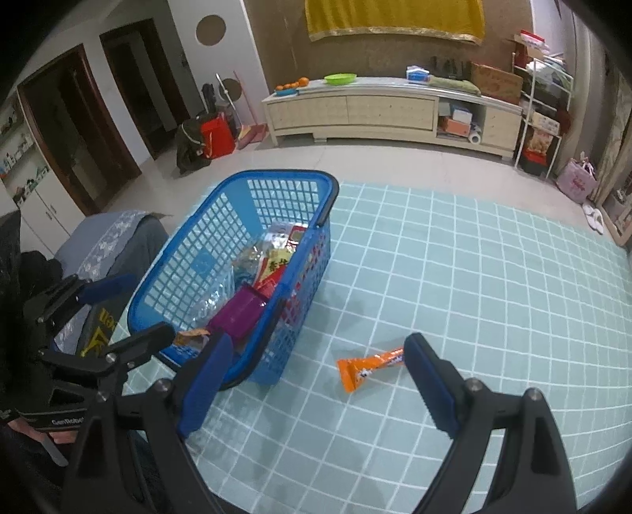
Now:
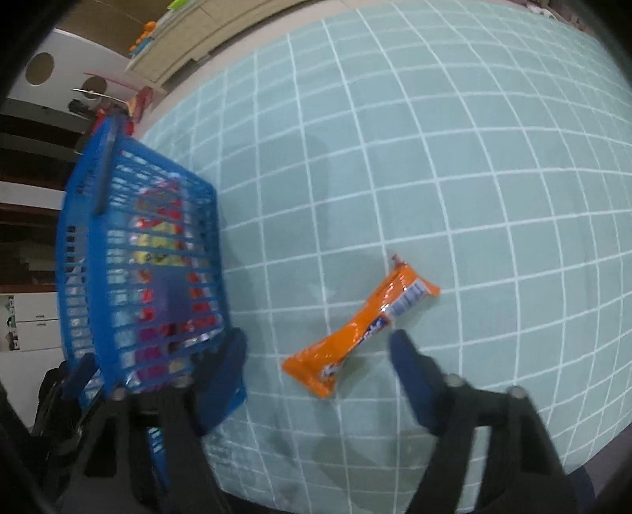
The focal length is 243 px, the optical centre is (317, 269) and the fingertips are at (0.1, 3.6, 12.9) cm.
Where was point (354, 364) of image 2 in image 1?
[368, 384]
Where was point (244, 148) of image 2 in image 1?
[357, 244]
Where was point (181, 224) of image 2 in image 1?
[315, 259]
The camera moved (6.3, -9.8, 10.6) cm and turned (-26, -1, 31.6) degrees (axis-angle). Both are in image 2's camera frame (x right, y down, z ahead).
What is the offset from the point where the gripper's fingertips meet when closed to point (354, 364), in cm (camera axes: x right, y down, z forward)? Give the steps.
Same point in image 1: (368, 384)
Lens distortion: small
Corrected for the turn = (368, 384) rotated by (26, 1, -31.6) degrees = (389, 231)
Parallax in y = 231 - 364 = -133 px
Pixels from centre = 231 - 269 = -38 px
Depth = (focal length * move down - pixels from centre * move ahead) / parallax = (243 * (-9.8) - (-38) * 10.6) / (-133) = (-2381.4 - (-402.8)) / (-133) = -1978.6 / (-133) = 14.9 cm
Right of the camera: about 2.4 cm
Down from the camera: about 6.2 cm
From the fingertips = (right, down, depth) - fingertips = (2.4, 6.2, 14.9) - (0.1, 3.6, 12.9) = (2.3, 2.6, 2.0) cm
Between the fingers? no
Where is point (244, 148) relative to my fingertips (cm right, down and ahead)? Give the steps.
Same point in image 1: (357, 244)
Lens distortion: too large to triangulate
Depth: about 19.3 cm
Right of the camera: about -6.6 cm
Down from the camera: about -10.9 cm
From the fingertips = (right, down, depth) - fingertips = (-6.6, -10.9, 19.3) - (0.1, 3.6, 12.9) = (-6.7, -14.5, 6.4) cm
Between the fingers? no
